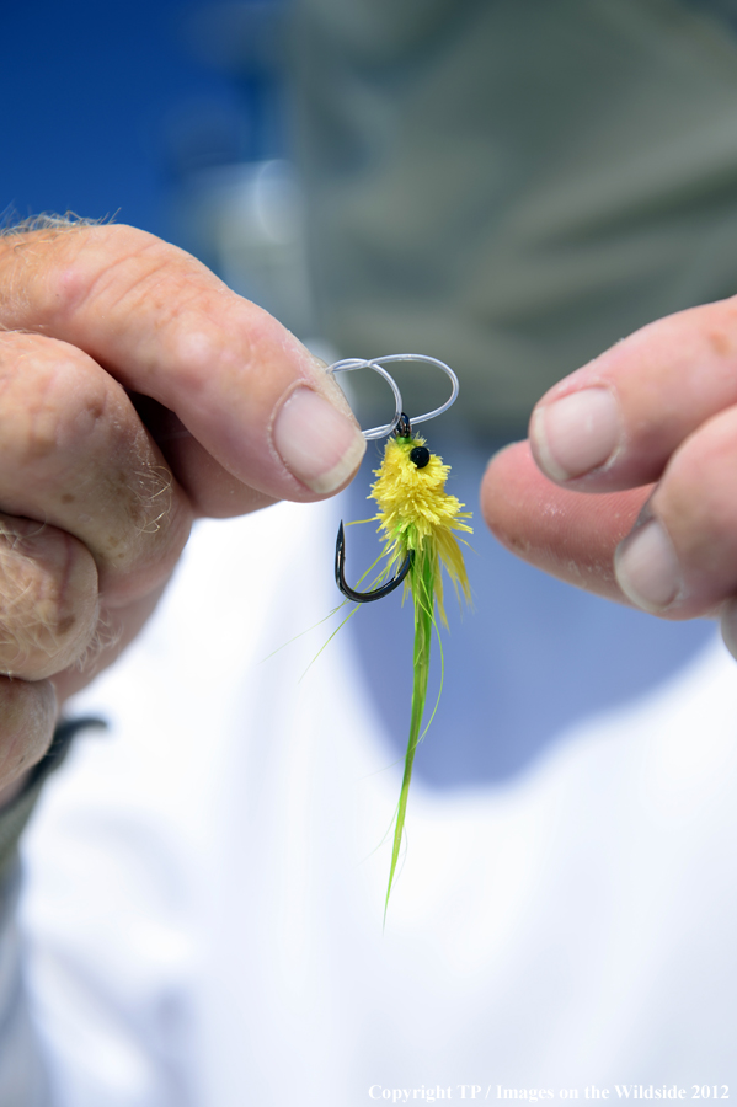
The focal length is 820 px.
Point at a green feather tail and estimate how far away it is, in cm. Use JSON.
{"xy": [417, 686], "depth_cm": 11.4}
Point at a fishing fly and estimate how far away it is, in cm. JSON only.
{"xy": [412, 541], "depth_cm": 10.9}
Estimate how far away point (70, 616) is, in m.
0.093
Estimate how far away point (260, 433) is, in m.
0.090
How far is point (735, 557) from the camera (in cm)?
7.9
